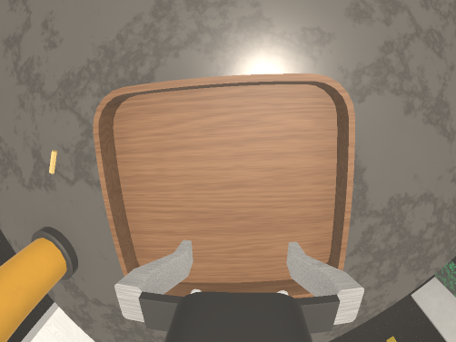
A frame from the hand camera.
Prompt: Is the TCP nearer the tray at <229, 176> or the driver bit?
Response: the tray

Prompt: In the approach direction, what's the distance between the fingertips and the surface at <281, 134>?
Response: roughly 12.8cm

Prompt: Report the distance the surface at <23, 314> lies ahead of the fingertips along the gripper's heading.
Response: roughly 0.7cm

Prompt: In this image, is the surface at <361, 159> less than 48cm from the tips of the fingers? True or false?
Response: true

Prompt: Where's the surface at <23, 314> relative to the claw, left or right?
Response: left

Prompt: Left or right: which way must the jaws travel to line up with the surface at <281, 134>?
Response: right

Prompt: Find how much the surface at <23, 314> is above or below the end effector axis, per the wrist camera.
Response: down: 12.5cm

Prompt: In the wrist cam, what up/down offset separates the end effector's pointing axis from the surface at <281, 134>?
Response: up: 6.7cm

